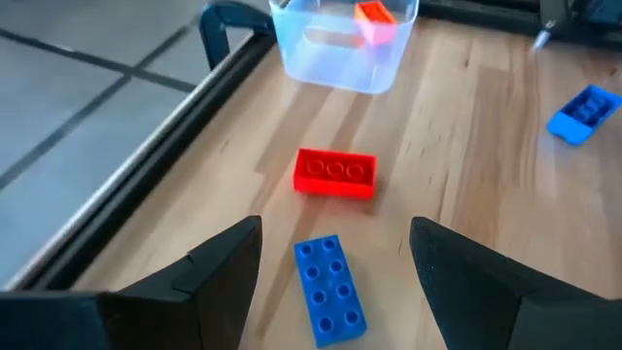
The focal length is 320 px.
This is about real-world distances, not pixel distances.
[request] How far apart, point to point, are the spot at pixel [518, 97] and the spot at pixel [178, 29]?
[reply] approximately 228.2 cm
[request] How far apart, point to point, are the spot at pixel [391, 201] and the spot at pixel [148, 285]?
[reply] approximately 21.9 cm
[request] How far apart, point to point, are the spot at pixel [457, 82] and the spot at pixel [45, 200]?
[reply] approximately 163.1 cm
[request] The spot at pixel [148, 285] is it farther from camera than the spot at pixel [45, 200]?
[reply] no
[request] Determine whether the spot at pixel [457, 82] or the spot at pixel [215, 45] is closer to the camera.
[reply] the spot at pixel [457, 82]
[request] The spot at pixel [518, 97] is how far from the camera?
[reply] approximately 33.2 cm
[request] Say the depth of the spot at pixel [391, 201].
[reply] approximately 25.8 cm
